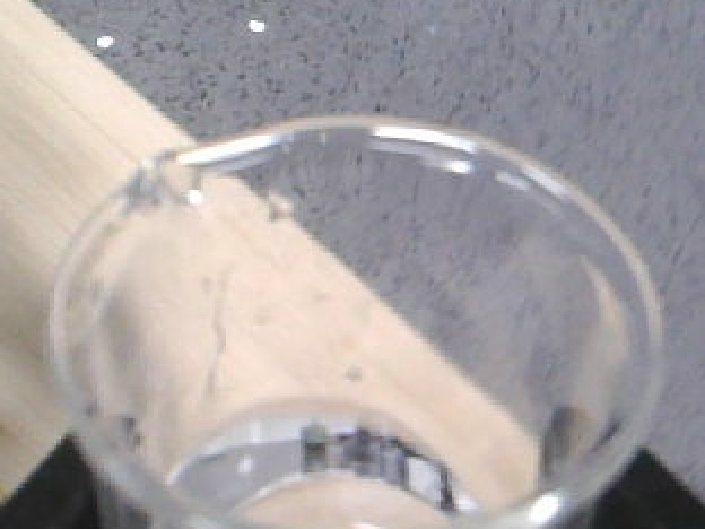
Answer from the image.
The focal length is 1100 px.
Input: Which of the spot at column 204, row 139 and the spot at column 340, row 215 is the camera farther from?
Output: spot at column 204, row 139
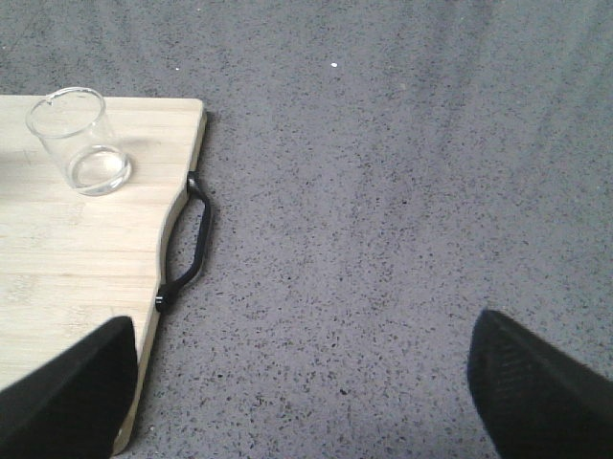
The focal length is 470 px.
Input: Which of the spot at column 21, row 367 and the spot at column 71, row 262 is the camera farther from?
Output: spot at column 71, row 262
